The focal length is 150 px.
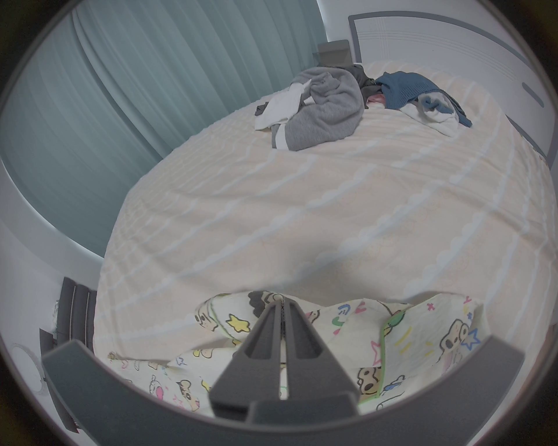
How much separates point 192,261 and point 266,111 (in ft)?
1.541

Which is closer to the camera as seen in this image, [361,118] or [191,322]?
[191,322]

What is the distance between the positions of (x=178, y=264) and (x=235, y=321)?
18.9cm

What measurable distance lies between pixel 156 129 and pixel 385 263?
141.1 centimetres

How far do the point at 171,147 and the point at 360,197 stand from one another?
1.332m

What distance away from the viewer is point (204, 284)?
191 millimetres

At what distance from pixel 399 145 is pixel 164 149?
138.3cm

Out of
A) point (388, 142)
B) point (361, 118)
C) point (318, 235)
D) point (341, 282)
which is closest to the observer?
point (341, 282)

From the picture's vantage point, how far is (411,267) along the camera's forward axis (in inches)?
4.77

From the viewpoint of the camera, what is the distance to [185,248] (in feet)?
0.791

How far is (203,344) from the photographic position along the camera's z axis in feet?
0.474

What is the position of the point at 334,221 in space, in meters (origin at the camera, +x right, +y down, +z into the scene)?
(0.069, -0.002, 0.180)

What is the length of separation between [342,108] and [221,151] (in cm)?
35.5

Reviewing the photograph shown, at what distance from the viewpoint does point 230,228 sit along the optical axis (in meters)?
0.228

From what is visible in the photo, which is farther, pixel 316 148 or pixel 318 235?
pixel 316 148

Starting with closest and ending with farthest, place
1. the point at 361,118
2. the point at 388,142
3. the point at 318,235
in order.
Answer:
1. the point at 318,235
2. the point at 388,142
3. the point at 361,118

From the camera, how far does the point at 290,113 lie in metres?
0.308

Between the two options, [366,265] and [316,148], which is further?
[316,148]

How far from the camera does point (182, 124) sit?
86.5 cm

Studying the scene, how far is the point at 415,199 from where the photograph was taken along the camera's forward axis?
6.03 inches

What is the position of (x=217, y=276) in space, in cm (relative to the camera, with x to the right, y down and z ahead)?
(-8.4, 7.3, 19.1)

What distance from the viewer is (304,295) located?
146 mm

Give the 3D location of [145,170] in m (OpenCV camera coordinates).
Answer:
(-1.109, -0.437, 0.955)
